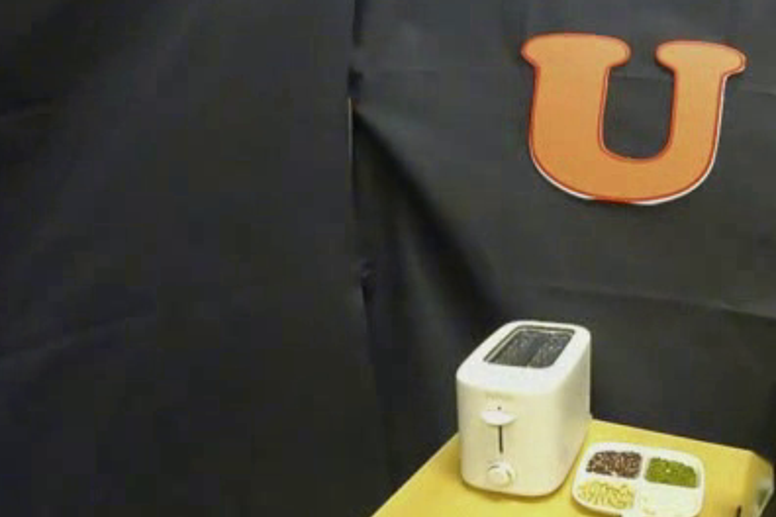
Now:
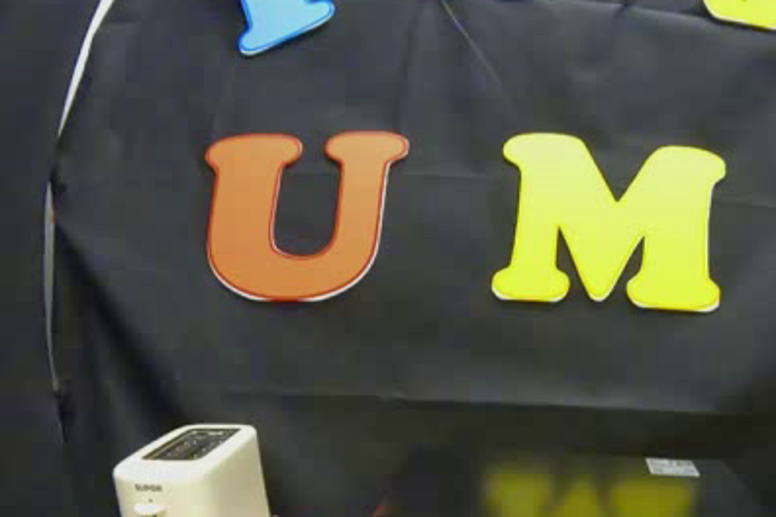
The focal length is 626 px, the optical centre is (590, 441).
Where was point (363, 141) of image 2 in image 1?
[697, 51]
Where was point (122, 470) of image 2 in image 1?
[465, 374]
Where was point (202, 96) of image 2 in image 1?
out of view
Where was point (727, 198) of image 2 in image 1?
out of view
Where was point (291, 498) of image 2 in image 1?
[610, 397]
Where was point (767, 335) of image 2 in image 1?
out of view
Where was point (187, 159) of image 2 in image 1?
[499, 53]
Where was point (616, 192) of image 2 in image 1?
out of view
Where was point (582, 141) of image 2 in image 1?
out of view
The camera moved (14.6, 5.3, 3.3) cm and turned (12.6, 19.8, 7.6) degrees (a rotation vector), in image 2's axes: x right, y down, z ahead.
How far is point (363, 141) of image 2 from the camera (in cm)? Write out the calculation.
Match in image 1: (697, 51)
Lens distortion: too large to triangulate
Estimated depth: about 76.2 cm
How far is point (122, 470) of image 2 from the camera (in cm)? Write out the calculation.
Match in image 1: (465, 374)
Lens distortion: too large to triangulate
Estimated depth: about 50.3 cm
